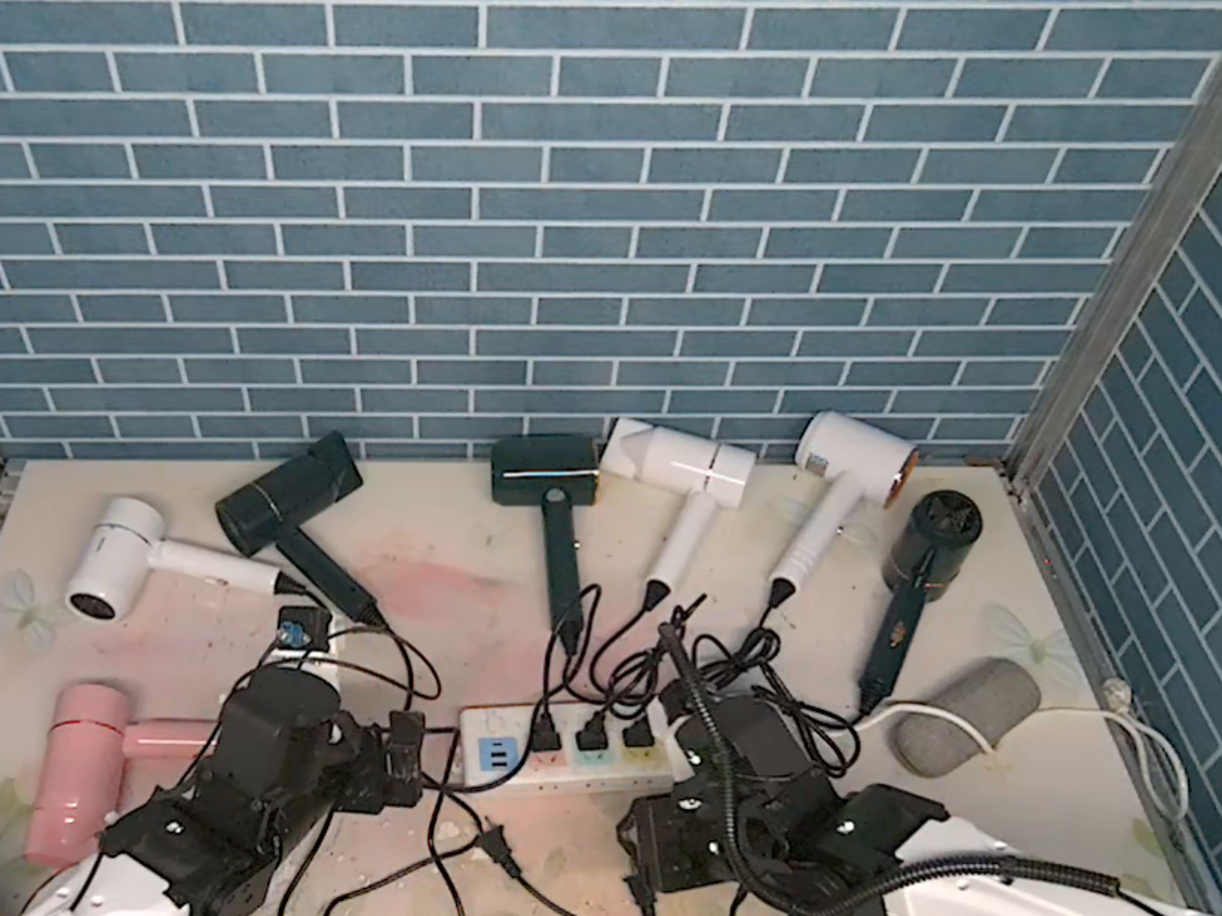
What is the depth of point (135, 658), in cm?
108.0
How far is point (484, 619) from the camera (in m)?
1.104
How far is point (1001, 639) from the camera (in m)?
1.101
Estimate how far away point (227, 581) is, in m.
1.102
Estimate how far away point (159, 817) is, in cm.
62.5
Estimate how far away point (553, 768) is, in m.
0.957
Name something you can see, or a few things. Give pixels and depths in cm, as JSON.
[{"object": "dark teal round hair dryer", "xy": [925, 561], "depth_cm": 107.3}, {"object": "white boxy hair dryer", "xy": [679, 541], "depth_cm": 112.9}]
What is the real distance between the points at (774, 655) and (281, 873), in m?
0.505
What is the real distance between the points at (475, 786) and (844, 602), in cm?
44.5
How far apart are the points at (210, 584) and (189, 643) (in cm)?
6.3
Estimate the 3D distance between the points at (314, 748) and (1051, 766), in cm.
72.3
